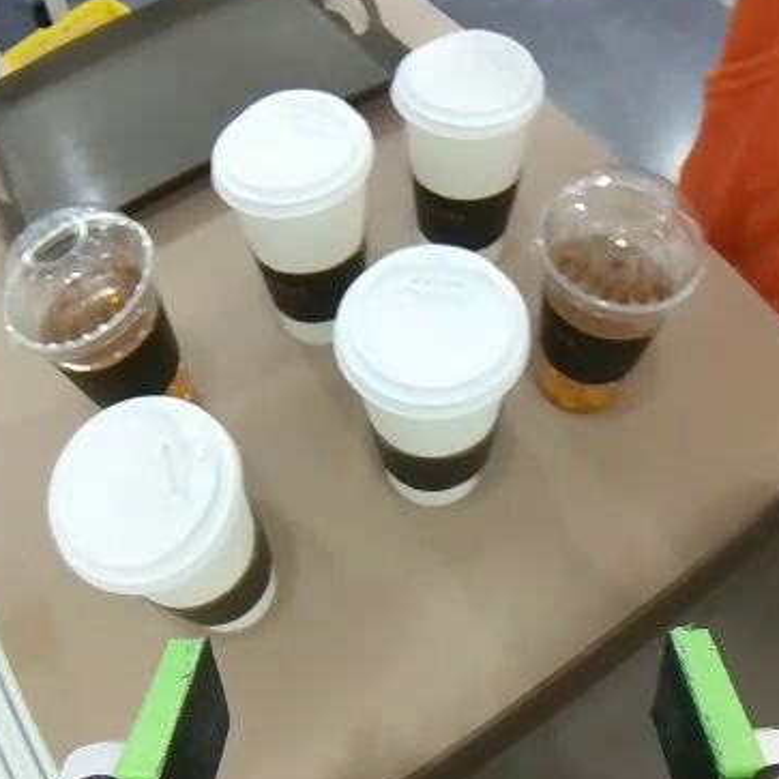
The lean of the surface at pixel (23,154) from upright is 89 deg.
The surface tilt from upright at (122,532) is 87 deg.
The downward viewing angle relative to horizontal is 61 deg.
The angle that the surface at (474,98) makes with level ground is 6 deg.
